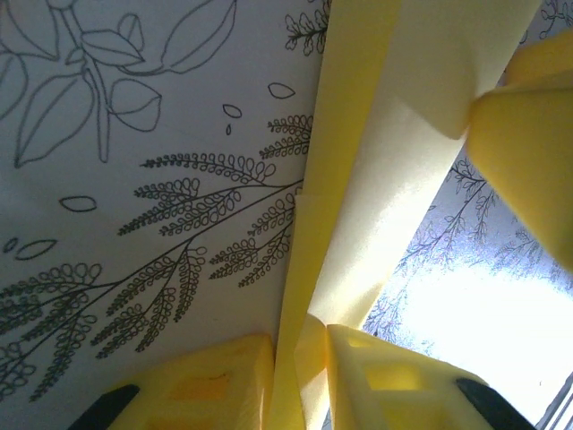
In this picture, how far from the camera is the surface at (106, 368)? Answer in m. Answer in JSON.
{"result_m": 0.071}
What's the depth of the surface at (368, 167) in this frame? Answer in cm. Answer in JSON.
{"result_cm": 8.6}
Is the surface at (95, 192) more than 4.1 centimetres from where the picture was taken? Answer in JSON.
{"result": true}
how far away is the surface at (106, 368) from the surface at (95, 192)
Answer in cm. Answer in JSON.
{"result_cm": 3.6}
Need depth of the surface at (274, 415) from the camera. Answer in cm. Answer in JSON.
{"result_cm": 9.6}
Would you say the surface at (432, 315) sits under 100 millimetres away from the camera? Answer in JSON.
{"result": false}
